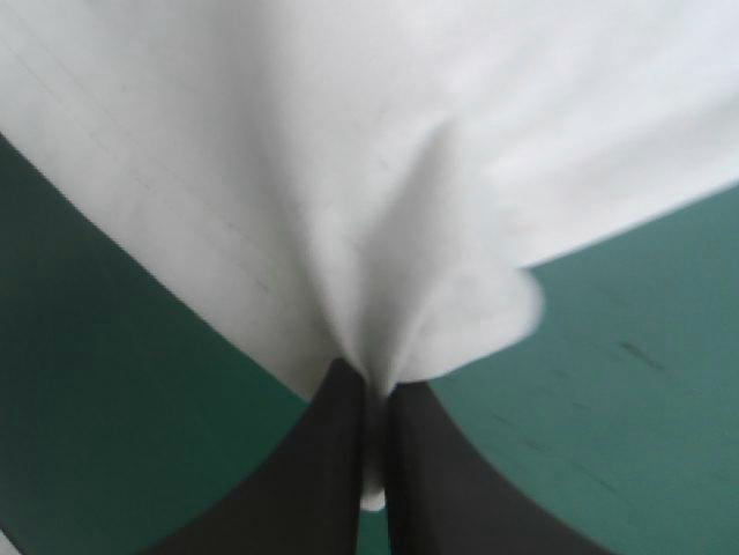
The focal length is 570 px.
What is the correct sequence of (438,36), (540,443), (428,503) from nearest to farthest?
(428,503), (438,36), (540,443)

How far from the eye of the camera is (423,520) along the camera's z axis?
66mm

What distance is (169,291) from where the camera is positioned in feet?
0.600

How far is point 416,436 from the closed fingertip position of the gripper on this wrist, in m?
0.036

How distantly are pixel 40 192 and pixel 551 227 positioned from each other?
15.3cm

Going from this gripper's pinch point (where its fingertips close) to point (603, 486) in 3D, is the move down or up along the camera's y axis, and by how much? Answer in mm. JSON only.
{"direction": "down", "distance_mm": 55}

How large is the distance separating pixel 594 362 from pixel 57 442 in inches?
7.42

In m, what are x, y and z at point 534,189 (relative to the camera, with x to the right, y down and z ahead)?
(0.049, -0.018, 0.167)

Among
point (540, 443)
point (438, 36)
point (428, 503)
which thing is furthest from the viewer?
point (540, 443)

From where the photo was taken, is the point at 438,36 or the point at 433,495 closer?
the point at 433,495

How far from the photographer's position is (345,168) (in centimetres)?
16.0

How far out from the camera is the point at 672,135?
0.525ft

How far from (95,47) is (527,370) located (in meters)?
0.163

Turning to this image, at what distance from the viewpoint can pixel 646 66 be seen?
0.501 ft

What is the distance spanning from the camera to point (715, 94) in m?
0.155

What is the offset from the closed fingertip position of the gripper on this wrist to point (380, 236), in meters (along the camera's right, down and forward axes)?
(0.002, -0.036, 0.042)

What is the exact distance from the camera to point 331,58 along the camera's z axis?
150 millimetres

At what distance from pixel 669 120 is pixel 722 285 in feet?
0.196

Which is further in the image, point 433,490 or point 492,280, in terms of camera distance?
point 492,280

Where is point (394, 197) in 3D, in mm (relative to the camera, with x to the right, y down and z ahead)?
(7, -15, 163)

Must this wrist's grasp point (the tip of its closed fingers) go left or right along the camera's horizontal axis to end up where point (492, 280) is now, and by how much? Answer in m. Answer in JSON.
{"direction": "right", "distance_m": 0.037}

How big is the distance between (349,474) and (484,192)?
0.346 ft

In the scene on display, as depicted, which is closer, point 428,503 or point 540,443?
point 428,503

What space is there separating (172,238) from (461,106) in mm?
93

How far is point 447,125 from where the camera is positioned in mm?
158

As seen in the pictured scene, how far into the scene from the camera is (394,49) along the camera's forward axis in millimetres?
150

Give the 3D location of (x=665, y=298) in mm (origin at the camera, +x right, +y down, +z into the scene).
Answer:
(95, 15, 184)
